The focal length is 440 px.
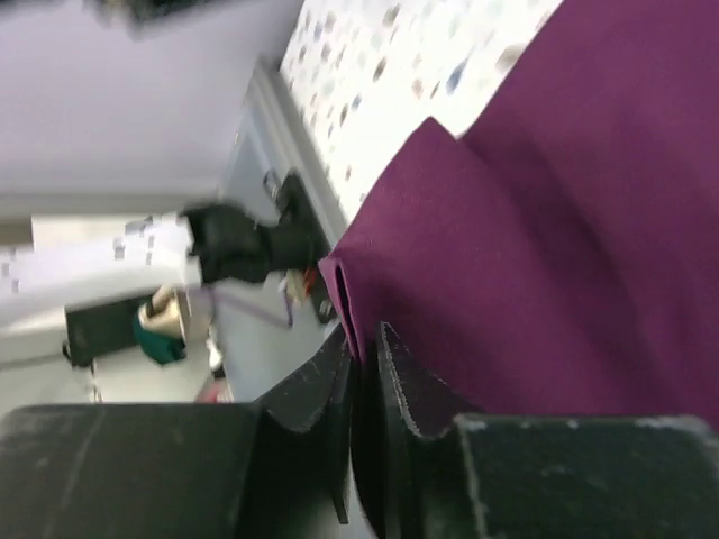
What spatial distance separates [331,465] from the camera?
0.264 feet

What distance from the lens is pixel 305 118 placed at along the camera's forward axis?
1.804ft

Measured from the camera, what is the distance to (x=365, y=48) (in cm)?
43.8

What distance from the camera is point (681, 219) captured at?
0.204 metres

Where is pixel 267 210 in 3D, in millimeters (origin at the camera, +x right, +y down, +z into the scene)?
(-150, -98, 659)

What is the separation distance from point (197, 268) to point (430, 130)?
324 mm

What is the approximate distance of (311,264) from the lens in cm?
53.8

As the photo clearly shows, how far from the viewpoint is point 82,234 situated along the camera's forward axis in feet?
2.311

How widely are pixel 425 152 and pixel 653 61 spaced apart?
0.115 m

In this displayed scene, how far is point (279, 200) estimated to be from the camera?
1.965ft

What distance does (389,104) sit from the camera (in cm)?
41.6

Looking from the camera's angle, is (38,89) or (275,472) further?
(38,89)

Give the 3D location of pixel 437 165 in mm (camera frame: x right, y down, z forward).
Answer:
(31, -50, 201)

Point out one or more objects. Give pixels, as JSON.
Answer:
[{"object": "cloth", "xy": [539, 258]}]

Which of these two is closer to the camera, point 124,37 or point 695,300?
point 695,300

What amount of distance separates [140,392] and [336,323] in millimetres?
2184

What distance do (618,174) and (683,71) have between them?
50 mm

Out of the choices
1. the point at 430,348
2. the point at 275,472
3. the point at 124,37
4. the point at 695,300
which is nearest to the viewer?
the point at 275,472
